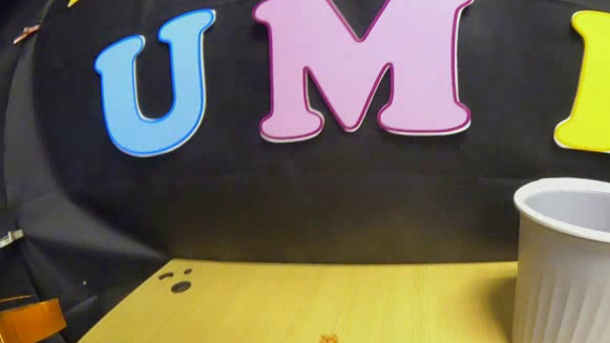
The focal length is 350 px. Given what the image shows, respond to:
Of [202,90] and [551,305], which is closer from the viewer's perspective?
[551,305]

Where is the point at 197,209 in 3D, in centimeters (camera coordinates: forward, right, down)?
(73.4, -24.8, 8.3)

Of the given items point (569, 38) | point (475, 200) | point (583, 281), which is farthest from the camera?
point (475, 200)

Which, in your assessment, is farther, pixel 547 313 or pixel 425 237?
pixel 425 237

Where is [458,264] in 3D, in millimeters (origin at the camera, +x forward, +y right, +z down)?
(599, 304, 214)

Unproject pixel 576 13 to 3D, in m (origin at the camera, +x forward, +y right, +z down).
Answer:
(0.364, 0.390, -0.333)

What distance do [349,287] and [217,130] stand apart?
42.7 cm

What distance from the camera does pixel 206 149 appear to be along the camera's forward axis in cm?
67.1

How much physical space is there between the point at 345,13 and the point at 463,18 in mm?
186

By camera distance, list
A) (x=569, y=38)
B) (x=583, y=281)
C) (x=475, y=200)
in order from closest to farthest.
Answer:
(x=583, y=281) < (x=569, y=38) < (x=475, y=200)

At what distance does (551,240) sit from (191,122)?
63.9 cm

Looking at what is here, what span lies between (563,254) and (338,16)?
505 millimetres

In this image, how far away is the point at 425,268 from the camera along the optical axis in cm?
61.9

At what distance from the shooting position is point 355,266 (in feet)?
2.205

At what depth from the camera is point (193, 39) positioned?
0.588 m

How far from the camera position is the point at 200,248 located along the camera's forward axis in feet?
2.545

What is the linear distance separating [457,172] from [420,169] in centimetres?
6.4

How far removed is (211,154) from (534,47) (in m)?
0.622

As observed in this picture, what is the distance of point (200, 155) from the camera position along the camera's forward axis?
68.3 cm

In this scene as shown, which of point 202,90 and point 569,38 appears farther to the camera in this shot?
point 202,90

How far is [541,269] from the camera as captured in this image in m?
0.256

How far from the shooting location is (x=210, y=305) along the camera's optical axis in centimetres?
61.0

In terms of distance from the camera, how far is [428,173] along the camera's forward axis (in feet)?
1.789
